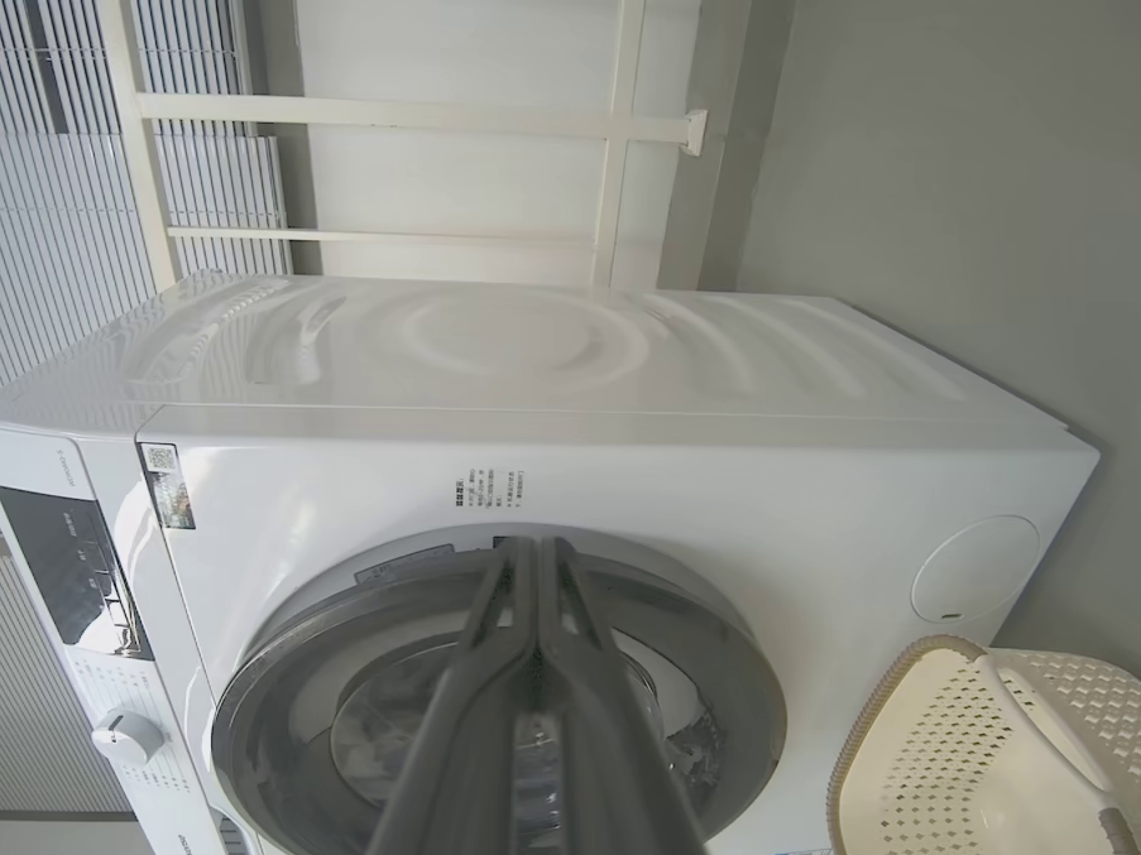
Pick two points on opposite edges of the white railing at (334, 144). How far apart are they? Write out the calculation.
Physical size: about 87.6 cm
Opposite edges: (124, 144), (700, 144)
Size in pixels = 700 - 124 = 576 px
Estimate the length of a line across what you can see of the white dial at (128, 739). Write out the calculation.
Physical size: about 5.3 cm
Opposite edges: (103, 718), (150, 757)
Size in pixels = sqrt((150 - 103)^2 + (757 - 718)^2) = 61 px
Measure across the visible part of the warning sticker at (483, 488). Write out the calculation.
Physical size: about 4.6 cm
Opposite edges: (454, 488), (525, 488)
Size in pixels = 525 - 454 = 71 px
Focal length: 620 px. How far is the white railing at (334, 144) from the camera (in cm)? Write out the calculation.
Distance = focal length * physical size / size in pixels = 620 * 87.6 / 576 = 94.3 cm
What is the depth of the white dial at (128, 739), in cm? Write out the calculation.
Distance = focal length * physical size / size in pixels = 620 * 5.3 / 61 = 53.9 cm
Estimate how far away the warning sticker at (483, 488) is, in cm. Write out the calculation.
Distance = focal length * physical size / size in pixels = 620 * 4.6 / 71 = 40.2 cm
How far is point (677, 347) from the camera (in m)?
0.549
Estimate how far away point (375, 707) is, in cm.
48.8
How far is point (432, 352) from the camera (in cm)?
51.2
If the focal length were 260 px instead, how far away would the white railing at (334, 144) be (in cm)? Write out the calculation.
Distance = focal length * physical size / size in pixels = 260 * 87.6 / 576 = 39.5 cm
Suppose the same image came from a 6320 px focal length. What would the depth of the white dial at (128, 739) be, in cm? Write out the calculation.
Distance = focal length * physical size / size in pixels = 6320 * 5.3 / 61 = 549.1 cm
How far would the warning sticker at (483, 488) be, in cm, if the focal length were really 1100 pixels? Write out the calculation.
Distance = focal length * physical size / size in pixels = 1100 * 4.6 / 71 = 71.3 cm
